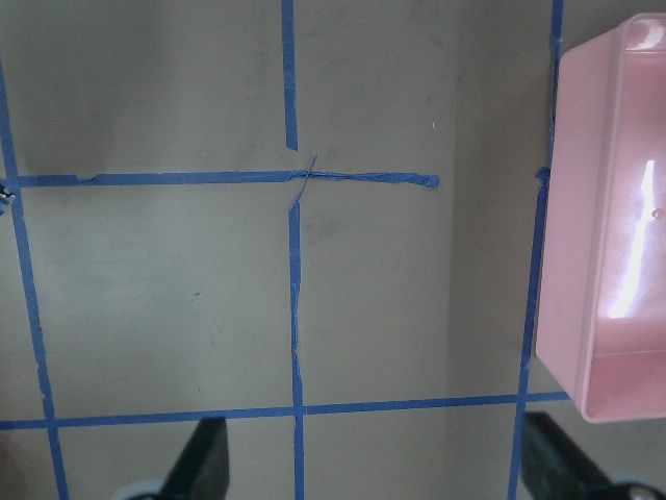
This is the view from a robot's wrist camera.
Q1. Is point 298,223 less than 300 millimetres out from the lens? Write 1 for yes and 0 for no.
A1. 0

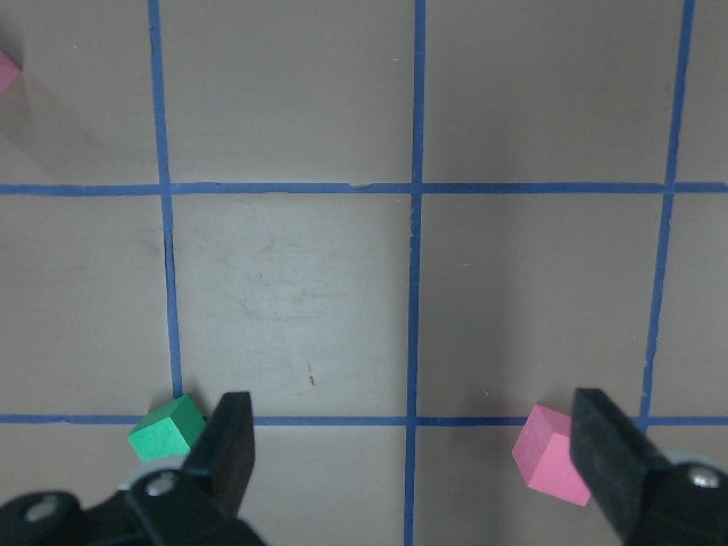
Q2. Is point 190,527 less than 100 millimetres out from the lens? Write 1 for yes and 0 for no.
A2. 1

